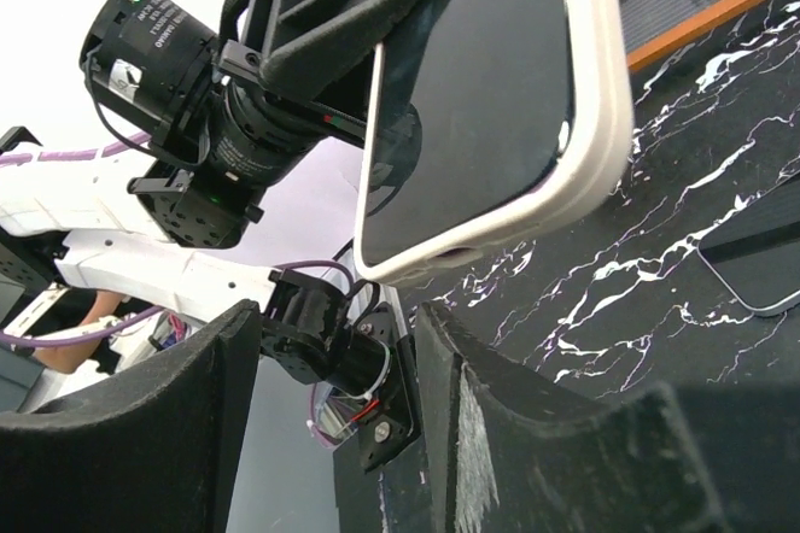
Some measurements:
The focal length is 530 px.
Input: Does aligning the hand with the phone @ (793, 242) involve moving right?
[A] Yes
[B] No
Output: [A]
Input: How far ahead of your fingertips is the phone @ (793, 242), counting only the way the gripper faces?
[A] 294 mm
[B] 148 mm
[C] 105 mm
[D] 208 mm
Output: [C]
